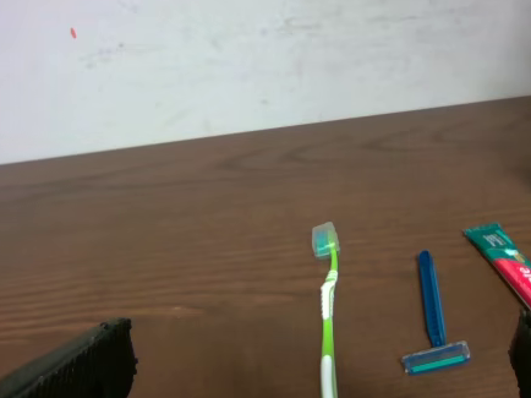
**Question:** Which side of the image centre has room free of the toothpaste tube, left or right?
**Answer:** left

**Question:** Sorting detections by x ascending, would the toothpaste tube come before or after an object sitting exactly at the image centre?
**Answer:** after

